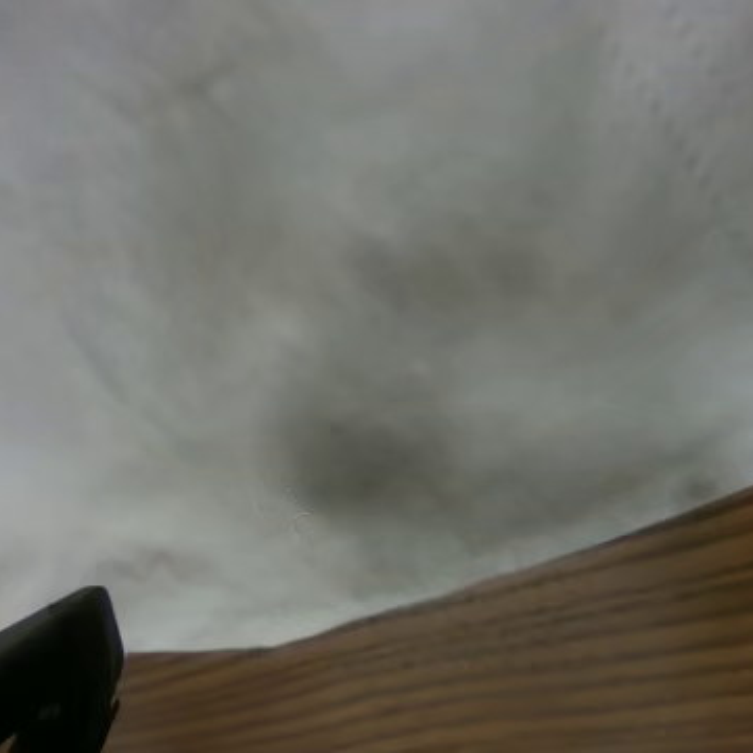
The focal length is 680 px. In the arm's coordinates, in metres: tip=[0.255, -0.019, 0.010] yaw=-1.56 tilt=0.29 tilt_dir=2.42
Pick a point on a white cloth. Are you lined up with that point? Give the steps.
White cloth: at (327, 300)
Where the gripper would land: (486, 500)
Gap right in the picture ~ -0.024 m
Gap up in the picture ~ 0.036 m
Picture right, in the arm's axes = (cos(yaw), sin(yaw)) = (cos(-1.56), sin(-1.56)) = (0.011, -1.000)
Picture up, in the arm's axes = (-sin(yaw), cos(yaw)) = (1.000, 0.011)
Move = gap right * picture right + gap up * picture up = -0.024 * (0.011, -1.000) + 0.036 * (1.000, 0.011) = (0.036, 0.024) m
Goal = tip + move = (0.255, -0.019) + (0.036, 0.024) = (0.291, 0.005) m
Length of the move = sqrt(0.036**2 + 0.024**2) = 0.043 m
Lined up (within 0.02 m)? 0.043 >= 0.02, so no
